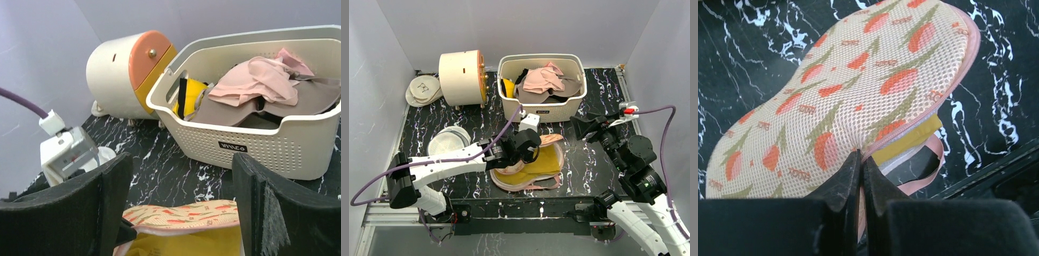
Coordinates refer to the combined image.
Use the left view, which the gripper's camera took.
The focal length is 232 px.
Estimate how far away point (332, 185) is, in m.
0.433
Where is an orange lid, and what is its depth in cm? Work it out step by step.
Pixel: (146, 59)
Edges: (131, 49), (153, 66)
Size in the image = sqrt((153 - 131)^2 + (66 - 49)^2) = 28 px
Actual size ≈ 7.4 cm
Depth = focal length * actual size / size in the image = 232 * 7.4 / 28 = 61.3 cm
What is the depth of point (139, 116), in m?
0.657
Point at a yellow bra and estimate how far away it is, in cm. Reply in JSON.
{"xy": [191, 240], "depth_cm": 41.6}
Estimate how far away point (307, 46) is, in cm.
48.6
